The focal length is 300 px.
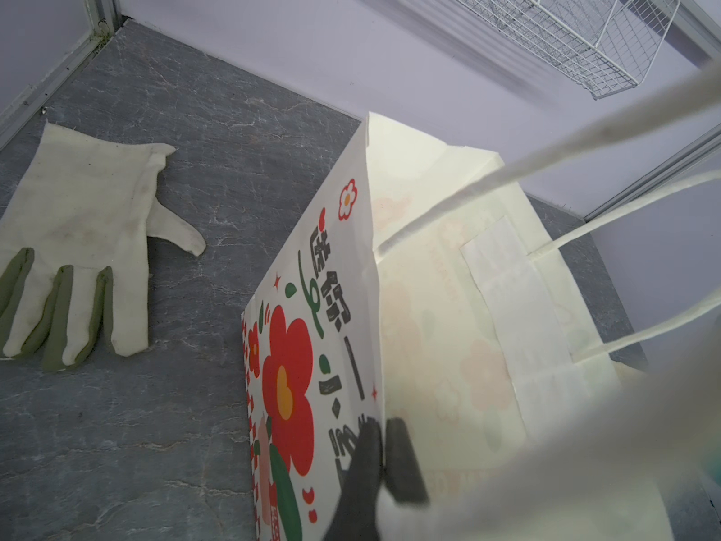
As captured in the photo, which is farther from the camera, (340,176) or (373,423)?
(340,176)

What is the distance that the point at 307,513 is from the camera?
145 mm

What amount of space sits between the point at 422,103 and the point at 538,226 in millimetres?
493

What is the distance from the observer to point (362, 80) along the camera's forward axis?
1.942ft

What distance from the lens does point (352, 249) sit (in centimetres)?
11.9

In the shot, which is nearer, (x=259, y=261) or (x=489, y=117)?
(x=259, y=261)

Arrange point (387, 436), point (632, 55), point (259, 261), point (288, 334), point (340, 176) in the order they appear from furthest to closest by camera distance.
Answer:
point (632, 55) > point (259, 261) > point (288, 334) > point (340, 176) > point (387, 436)

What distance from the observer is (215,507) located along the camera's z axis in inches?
10.82

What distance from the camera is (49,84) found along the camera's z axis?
0.433m

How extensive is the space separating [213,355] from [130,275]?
4.27 inches

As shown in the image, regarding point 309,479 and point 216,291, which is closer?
point 309,479

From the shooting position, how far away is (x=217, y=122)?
0.474 m

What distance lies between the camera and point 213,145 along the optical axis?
1.479ft

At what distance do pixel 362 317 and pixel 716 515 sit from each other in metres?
0.874

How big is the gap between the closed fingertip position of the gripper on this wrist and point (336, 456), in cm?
3.6

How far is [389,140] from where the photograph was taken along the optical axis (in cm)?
14.4

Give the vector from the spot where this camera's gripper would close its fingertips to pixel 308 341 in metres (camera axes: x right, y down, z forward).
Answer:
(-0.029, -0.017, 0.056)

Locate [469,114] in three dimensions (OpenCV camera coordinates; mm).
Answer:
(237, -314, 639)

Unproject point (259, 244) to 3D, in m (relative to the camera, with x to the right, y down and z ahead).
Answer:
(-0.131, -0.032, 0.407)

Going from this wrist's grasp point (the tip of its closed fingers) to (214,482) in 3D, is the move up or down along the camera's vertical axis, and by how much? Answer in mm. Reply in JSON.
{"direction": "down", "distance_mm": 128}

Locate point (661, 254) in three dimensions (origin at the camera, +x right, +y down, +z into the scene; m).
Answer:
(0.730, -0.037, 0.693)

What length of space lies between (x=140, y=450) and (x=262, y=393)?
0.465 ft

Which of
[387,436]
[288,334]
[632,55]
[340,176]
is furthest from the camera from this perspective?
[632,55]

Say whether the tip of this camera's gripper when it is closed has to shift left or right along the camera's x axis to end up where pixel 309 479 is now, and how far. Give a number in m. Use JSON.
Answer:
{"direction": "left", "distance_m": 0.028}

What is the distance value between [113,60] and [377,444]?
0.610 metres

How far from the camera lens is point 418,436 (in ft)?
0.586

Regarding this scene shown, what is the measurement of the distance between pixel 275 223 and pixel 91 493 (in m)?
0.302
